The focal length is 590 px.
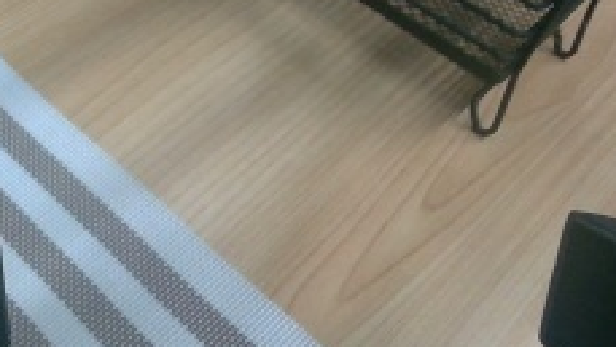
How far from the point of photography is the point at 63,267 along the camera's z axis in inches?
7.33

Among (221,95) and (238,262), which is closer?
(238,262)

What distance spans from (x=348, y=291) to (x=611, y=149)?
12.7 cm

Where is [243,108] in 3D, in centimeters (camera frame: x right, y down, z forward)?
(-2.6, -2.6, 23.5)

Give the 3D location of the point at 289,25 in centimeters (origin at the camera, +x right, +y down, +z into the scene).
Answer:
(-0.9, -6.5, 26.4)

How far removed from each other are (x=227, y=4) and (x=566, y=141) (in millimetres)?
153

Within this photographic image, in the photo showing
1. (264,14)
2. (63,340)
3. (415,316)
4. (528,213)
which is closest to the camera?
(63,340)

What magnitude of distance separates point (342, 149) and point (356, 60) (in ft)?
0.156

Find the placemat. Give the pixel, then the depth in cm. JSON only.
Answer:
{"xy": [95, 294], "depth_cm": 18.3}

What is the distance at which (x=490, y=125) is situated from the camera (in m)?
0.249

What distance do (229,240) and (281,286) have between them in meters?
0.024

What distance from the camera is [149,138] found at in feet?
0.723

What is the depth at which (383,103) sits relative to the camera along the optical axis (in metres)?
0.247

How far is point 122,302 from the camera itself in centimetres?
18.3

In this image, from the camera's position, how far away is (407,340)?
0.193m

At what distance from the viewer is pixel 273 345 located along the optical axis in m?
0.184

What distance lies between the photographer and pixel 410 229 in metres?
0.216

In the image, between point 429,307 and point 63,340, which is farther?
point 429,307
